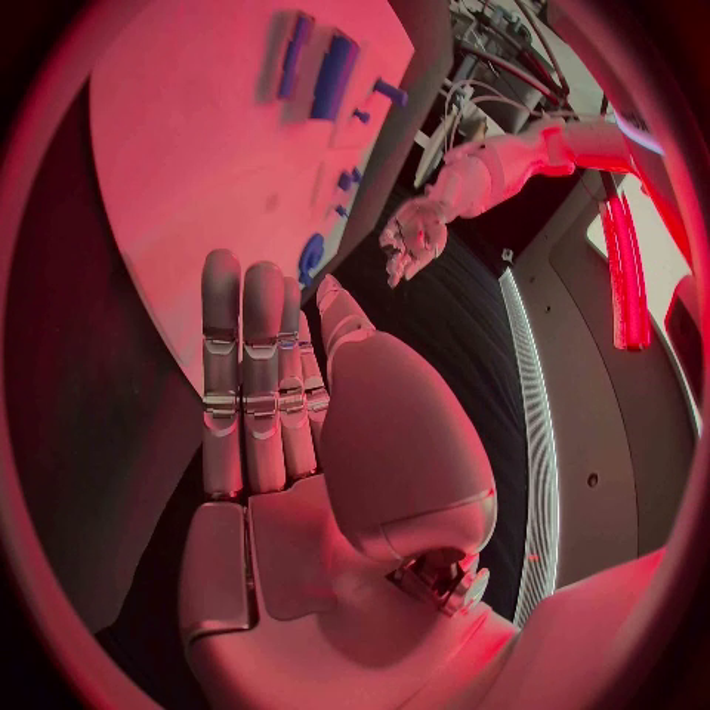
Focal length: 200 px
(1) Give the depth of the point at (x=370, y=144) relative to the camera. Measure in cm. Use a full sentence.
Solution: The range from the camera to the point at (x=370, y=144) is 26.9 cm.
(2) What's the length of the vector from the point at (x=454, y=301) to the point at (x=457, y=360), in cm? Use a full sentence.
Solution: The distance of the point at (x=454, y=301) from the point at (x=457, y=360) is about 51.9 cm.
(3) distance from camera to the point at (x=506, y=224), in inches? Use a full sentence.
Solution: In this image, the depth of the point at (x=506, y=224) is roughly 83.7 in.
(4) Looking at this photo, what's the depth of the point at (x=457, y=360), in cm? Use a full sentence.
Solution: From the viewpoint of this photo, the point at (x=457, y=360) is 122.6 cm away.
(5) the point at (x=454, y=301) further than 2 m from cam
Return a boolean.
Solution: false
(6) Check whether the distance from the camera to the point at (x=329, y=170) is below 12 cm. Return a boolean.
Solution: false
